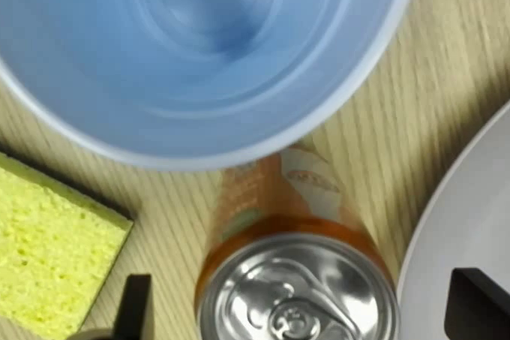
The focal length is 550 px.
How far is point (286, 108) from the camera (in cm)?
12.9
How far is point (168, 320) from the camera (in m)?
0.273
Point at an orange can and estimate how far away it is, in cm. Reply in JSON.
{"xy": [298, 313], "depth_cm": 14.4}
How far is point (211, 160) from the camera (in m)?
0.116
